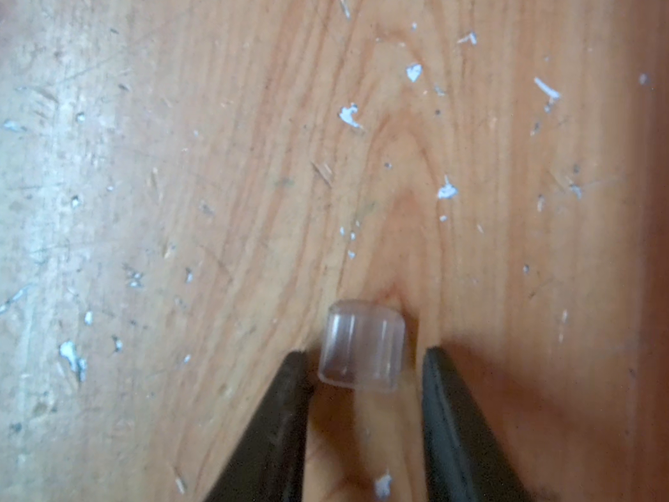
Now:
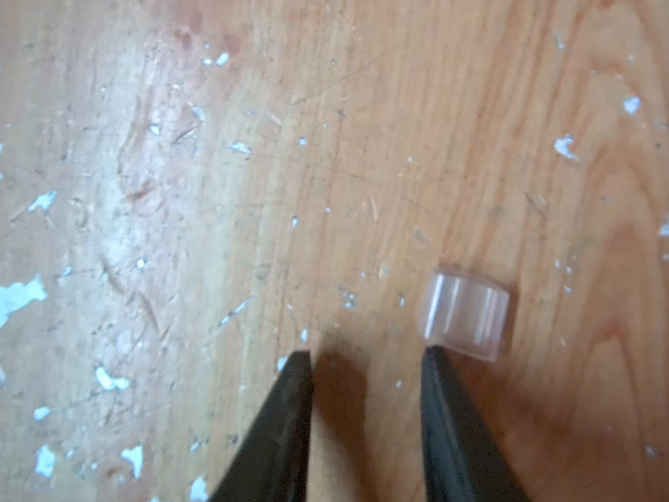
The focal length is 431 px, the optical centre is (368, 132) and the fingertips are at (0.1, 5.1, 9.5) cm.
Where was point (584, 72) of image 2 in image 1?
[370, 40]
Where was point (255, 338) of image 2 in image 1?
[36, 325]
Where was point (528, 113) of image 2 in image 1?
[315, 83]
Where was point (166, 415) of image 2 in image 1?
out of view
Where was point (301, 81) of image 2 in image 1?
[78, 53]
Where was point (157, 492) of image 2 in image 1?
out of view
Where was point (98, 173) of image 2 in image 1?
out of view
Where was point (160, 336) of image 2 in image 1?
out of view
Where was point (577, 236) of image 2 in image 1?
[361, 202]
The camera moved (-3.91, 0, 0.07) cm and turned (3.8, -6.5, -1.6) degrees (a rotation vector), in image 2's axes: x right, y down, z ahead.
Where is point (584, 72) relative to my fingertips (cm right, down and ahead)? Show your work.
In image 1: (370, 40)
Lens distortion: small
Corrected for the turn = (370, 40) rotated by (-3.8, 6.5, 1.6) degrees = (421, 70)
Disparity in x = 421 - 584 = -163 px
Pixels from centre = 421 - 368 = 53 px
Depth = (focal length × move right - pixels from centre × move ahead) / disparity = (431 × (-3.91) - 53 × 0.07) / (-163) = (-1685.21 - 3.71) / (-163) = -1688.92 / (-163) = 10.4 cm
Right of the camera = (x - centre x) × depth / focal length = (584 - 368) × 10.4 / 431 = 5.2 cm
Down from the camera = (y - centre y) × depth / focal length = (72 - 132) × 10.4 / 431 = -1.4 cm
Offset = (right, down, depth) - fingertips = (5.2, -1.4, 10.4) - (0.1, 5.1, 9.5) = (5.1, -6.5, 0.9) cm
Between the fingers? no
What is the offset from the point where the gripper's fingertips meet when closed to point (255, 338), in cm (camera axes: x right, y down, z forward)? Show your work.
In image 1: (36, 325)
Lens distortion: small
Corrected for the turn = (36, 325) rotated by (-3.8, 6.5, 1.6) degrees = (94, 335)
Disparity in x = 94 - 255 = -161 px
Pixels from centre = 94 - 368 = -274 px
Depth = (focal length × move right - pixels from centre × move ahead) / disparity = (431 × (-3.91) - (-274) × 0.07) / (-161) = (-1685.21 - (-19.18)) / (-161) = -1666.03 / (-161) = 10.3 cm
Right of the camera ≈ -2.7 cm
Down from the camera ≈ 4.6 cm
Offset = (right, down, depth) - fingertips = (-2.7, 4.6, 10.3) - (0.1, 5.1, 9.5) = (-2.8, -0.5, 0.8) cm
Between the fingers? maybe
